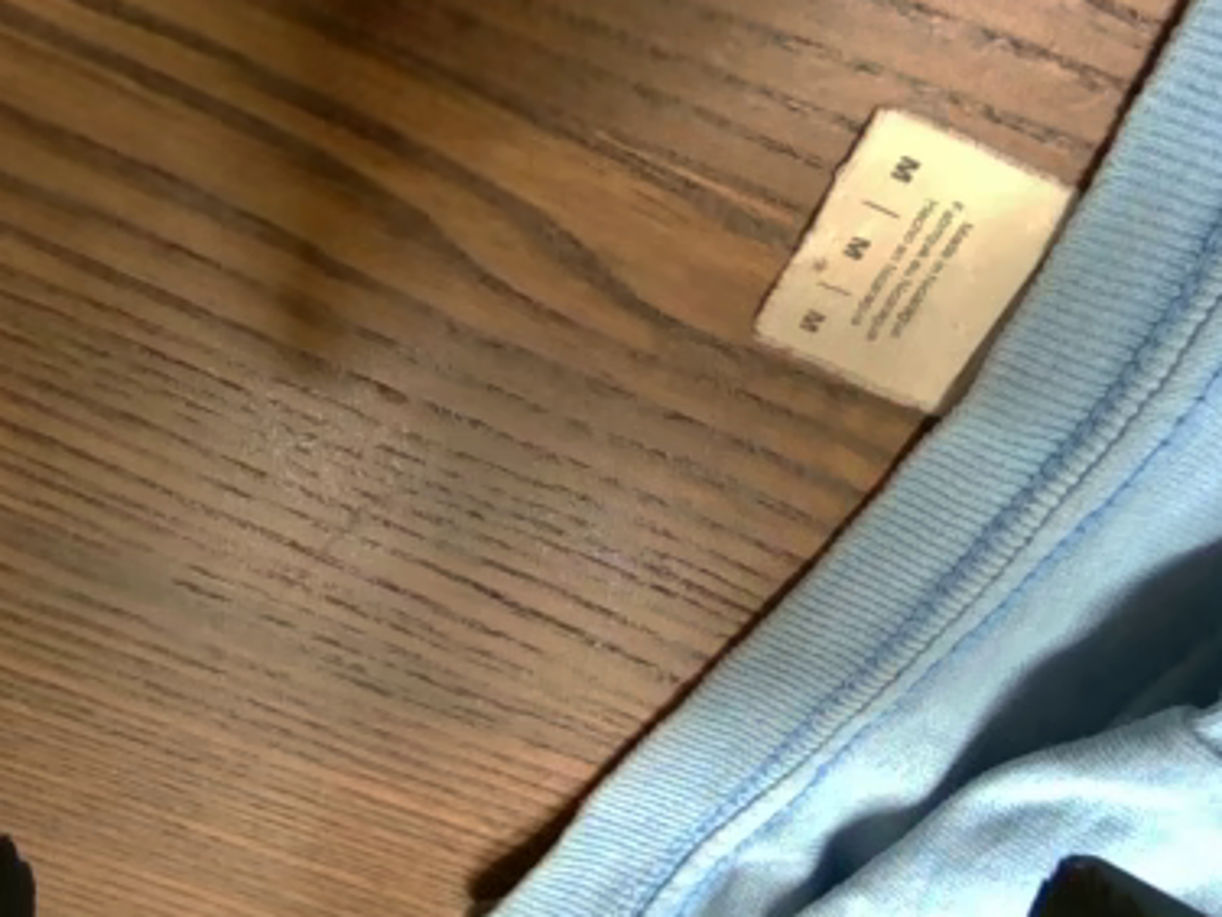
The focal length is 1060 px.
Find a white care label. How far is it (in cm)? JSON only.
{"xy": [934, 229], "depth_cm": 10.7}
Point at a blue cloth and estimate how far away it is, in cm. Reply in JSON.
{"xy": [1171, 645], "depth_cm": 13.3}
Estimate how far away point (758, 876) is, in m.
0.162
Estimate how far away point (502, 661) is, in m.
0.144
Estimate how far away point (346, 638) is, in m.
0.143
